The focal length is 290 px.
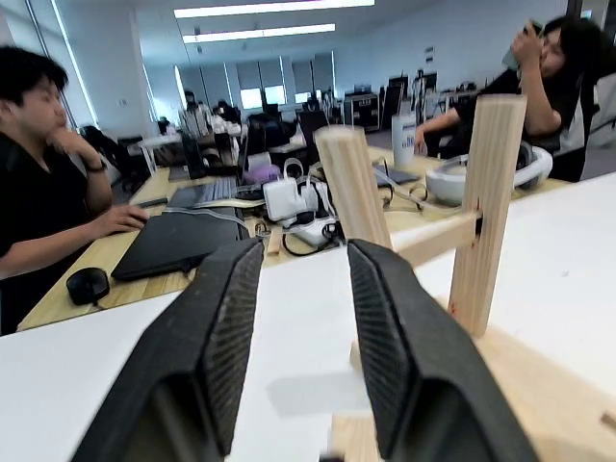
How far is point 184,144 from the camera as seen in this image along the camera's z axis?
1190 mm

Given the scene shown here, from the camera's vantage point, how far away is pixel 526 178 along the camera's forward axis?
64.0 cm

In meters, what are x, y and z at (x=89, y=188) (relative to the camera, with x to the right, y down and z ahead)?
(-0.682, -0.158, 0.929)

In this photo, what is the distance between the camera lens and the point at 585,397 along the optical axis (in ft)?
0.721

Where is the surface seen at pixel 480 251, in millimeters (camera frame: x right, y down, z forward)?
(166, 13, 278)

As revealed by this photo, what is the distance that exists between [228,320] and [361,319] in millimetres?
35

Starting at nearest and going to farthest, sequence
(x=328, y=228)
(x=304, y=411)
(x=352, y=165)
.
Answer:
(x=352, y=165) < (x=304, y=411) < (x=328, y=228)

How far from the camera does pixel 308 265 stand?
0.511 m

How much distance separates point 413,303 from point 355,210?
0.134 m

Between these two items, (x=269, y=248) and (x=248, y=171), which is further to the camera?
(x=248, y=171)

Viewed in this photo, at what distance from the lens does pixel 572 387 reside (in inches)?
8.99

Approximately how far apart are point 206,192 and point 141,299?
1.901 feet

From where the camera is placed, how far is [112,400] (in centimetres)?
4.9

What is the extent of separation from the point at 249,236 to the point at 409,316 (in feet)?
2.031

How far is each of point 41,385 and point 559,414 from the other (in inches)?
20.27

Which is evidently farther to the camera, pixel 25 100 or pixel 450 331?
pixel 25 100

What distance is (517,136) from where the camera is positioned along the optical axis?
0.804 ft

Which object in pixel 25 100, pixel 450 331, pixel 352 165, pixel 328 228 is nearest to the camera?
pixel 450 331

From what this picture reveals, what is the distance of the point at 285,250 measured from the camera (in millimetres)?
582

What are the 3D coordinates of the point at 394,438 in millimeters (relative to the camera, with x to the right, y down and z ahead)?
(18, 41, 60)

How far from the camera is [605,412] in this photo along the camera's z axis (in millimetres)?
207

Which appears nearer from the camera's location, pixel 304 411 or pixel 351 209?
pixel 351 209
